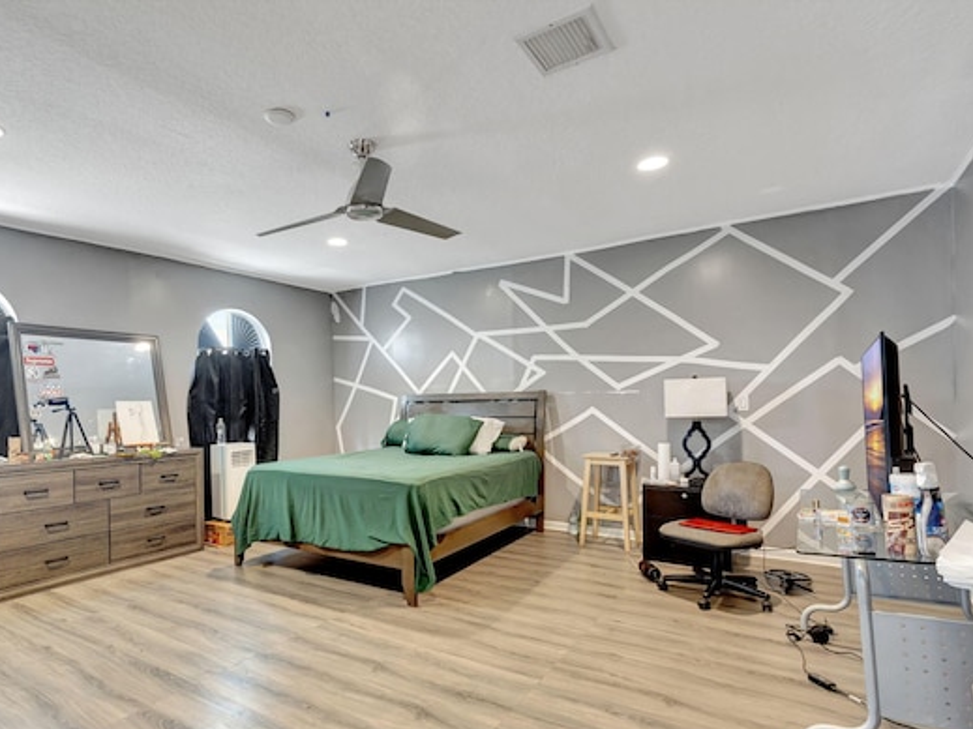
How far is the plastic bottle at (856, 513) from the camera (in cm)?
188.5
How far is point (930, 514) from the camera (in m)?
1.76
